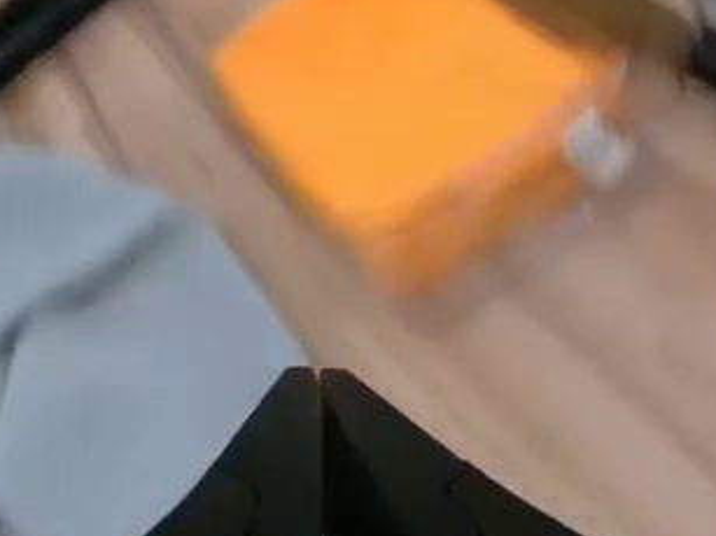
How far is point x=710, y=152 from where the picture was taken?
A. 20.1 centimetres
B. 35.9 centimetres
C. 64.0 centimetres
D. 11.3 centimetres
B.
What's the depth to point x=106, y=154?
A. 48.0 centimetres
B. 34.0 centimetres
A.
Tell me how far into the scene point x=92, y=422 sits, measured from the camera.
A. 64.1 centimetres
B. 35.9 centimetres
B.
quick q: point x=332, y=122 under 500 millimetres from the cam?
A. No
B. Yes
B.
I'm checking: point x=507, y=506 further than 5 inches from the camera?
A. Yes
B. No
B.
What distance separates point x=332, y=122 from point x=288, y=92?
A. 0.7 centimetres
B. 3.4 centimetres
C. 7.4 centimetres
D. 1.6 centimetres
B.
